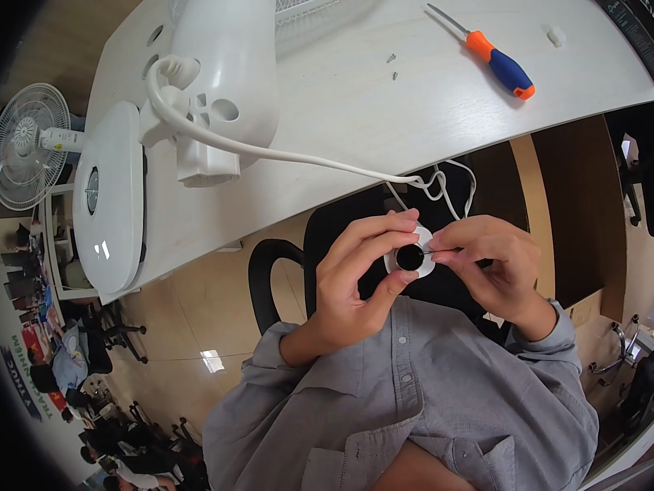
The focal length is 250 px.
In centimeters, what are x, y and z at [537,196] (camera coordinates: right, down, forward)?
(44.5, -9.7, 39.0)

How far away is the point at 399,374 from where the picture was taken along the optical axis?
0.283 m

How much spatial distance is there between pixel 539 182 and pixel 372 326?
504mm

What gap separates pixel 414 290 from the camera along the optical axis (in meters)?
0.485

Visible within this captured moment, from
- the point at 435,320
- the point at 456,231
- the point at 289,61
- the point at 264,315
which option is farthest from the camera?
the point at 264,315

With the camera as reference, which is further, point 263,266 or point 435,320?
point 263,266

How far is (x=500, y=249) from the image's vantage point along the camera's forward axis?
0.141 meters

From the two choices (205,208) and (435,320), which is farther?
(435,320)

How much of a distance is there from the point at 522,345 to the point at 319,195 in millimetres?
367

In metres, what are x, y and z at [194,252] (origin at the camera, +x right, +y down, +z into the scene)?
(-0.193, 0.013, 0.330)

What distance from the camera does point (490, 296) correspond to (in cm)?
18.2

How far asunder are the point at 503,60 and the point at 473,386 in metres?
0.391

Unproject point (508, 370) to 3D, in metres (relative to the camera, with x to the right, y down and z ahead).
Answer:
(0.195, 0.146, 0.200)

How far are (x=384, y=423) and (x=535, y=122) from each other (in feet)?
1.260

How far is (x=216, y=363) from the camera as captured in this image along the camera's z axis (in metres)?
1.343

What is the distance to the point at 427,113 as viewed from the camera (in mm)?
235

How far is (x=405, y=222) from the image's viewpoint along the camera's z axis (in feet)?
0.649

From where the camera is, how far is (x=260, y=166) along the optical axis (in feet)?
0.945

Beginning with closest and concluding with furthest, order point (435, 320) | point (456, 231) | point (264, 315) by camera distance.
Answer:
point (456, 231)
point (435, 320)
point (264, 315)

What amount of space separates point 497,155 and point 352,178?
79.1 cm

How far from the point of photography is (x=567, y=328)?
0.227 m

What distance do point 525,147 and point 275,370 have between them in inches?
24.75
